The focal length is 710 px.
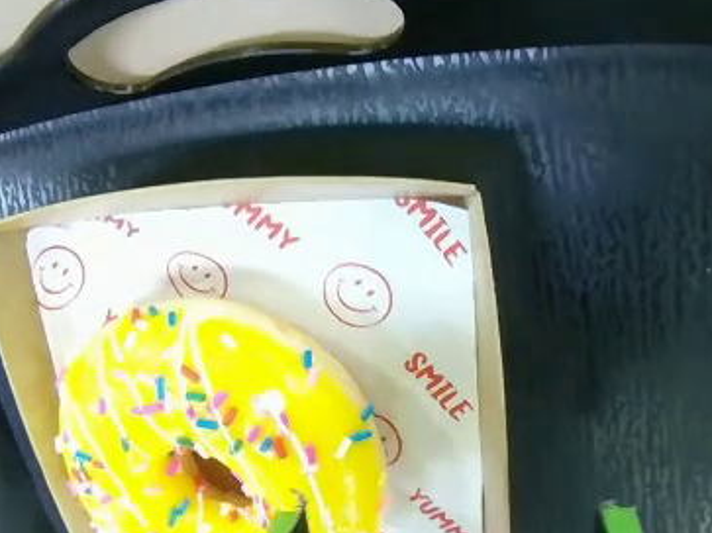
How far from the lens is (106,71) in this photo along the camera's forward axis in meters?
0.174

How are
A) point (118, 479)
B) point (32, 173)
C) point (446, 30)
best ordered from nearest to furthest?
point (446, 30)
point (118, 479)
point (32, 173)

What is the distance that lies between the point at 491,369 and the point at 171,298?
0.078 meters

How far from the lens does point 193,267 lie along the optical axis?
167 millimetres

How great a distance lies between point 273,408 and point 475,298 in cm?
5.2

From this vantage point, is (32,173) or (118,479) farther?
(32,173)

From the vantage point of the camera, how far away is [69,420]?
0.582 feet

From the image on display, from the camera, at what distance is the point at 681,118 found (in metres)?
0.146

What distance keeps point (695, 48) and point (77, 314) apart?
0.169 m

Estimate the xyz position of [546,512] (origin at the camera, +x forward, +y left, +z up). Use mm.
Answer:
(190, -54, -70)

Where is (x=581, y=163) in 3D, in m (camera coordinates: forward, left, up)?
(0.156, -0.051, 0.024)

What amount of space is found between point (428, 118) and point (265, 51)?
41 mm

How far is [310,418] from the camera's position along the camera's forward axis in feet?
0.523

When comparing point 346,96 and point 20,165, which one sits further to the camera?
point 20,165

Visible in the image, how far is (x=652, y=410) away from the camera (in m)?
0.171

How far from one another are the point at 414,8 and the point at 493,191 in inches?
1.84

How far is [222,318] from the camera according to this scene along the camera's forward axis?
156 mm

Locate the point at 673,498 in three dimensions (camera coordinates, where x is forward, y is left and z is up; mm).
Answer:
(177, -89, -64)

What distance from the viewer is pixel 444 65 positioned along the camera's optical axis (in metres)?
0.156

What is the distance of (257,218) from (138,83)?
0.051 meters

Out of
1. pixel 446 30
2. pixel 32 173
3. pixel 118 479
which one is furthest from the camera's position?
pixel 32 173

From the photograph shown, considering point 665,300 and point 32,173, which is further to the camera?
point 32,173

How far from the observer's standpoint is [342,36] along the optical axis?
6.24 inches
